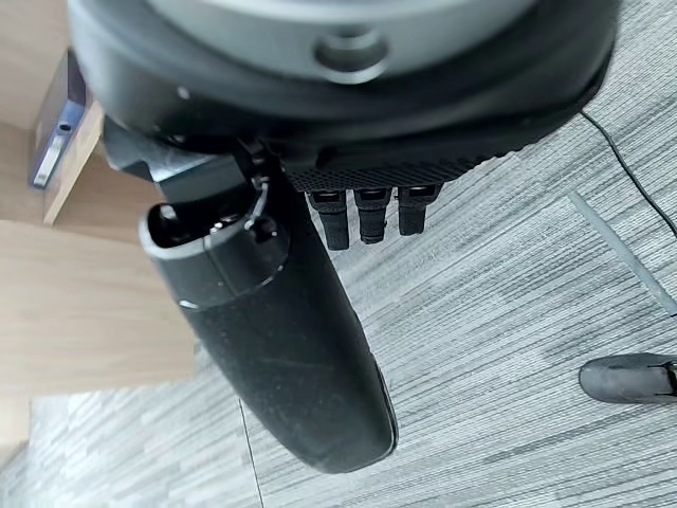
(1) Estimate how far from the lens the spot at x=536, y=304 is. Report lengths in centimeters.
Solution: About 52.9 centimeters
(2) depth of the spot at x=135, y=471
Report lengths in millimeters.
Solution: About 1202 millimeters
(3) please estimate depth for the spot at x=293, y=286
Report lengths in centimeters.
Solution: About 7.7 centimeters
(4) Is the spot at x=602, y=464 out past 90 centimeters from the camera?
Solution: No
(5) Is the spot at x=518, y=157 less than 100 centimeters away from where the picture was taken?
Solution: Yes
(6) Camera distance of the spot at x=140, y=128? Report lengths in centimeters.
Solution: About 5.8 centimeters
